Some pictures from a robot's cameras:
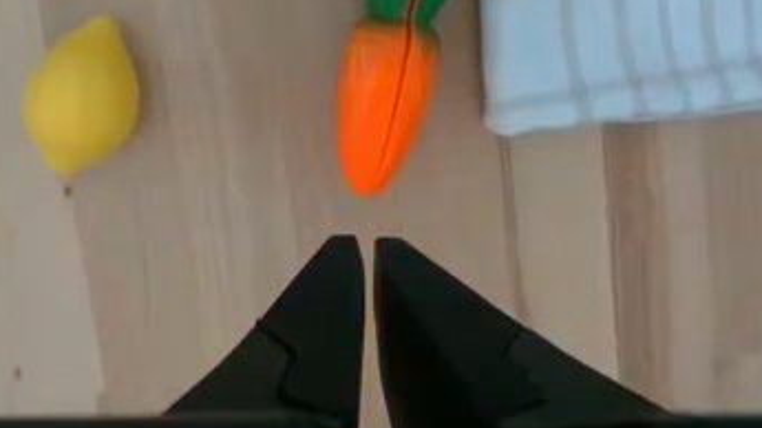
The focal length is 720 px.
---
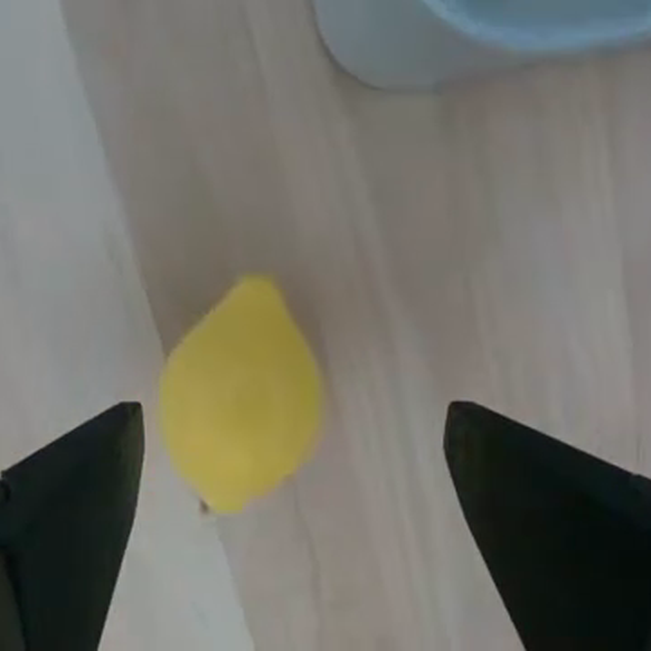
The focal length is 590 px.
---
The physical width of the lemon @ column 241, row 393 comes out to 4 centimetres.
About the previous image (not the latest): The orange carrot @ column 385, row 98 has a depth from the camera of 27 centimetres.
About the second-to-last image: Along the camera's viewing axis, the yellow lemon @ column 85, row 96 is 26 centimetres out.
